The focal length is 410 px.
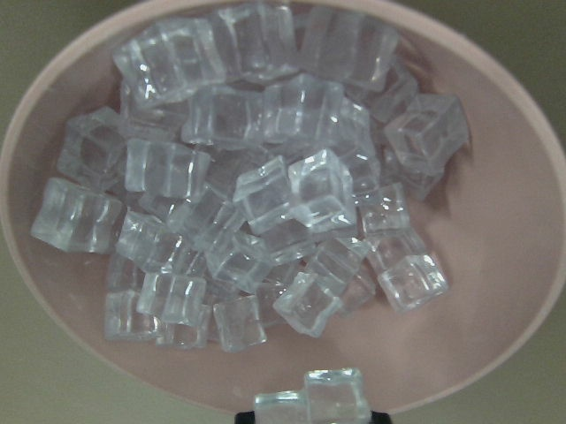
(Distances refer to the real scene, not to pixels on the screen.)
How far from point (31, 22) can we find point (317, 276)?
0.608ft

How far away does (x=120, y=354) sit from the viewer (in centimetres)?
20.1

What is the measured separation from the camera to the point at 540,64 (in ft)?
0.616

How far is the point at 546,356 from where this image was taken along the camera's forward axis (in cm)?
28.9

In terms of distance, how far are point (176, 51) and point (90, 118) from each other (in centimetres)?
5.1

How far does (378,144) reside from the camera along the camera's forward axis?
0.177 metres

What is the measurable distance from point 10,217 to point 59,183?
0.022m

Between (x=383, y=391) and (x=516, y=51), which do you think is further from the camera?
(x=383, y=391)

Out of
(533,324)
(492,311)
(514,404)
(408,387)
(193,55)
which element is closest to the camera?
(193,55)

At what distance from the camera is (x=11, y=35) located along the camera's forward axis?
200 millimetres

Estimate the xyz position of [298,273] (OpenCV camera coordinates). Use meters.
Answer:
(0.008, 0.030, 0.208)

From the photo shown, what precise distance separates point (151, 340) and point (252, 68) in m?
0.145

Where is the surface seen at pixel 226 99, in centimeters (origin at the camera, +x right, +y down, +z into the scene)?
(-2.0, -4.1, 14.7)

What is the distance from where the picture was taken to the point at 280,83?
0.482 feet

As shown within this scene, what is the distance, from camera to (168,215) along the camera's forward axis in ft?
0.580

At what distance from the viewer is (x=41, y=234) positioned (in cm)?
16.1

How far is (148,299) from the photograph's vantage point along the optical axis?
0.624 feet

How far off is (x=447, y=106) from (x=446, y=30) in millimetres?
64

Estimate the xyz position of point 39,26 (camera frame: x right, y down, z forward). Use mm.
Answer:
(-117, -91, 196)

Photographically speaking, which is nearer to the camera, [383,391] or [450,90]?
[450,90]

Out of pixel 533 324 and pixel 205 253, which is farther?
pixel 205 253

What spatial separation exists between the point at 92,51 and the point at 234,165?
0.073 metres

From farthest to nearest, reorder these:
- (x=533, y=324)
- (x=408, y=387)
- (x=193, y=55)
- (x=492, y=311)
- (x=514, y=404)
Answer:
(x=514, y=404), (x=408, y=387), (x=492, y=311), (x=533, y=324), (x=193, y=55)
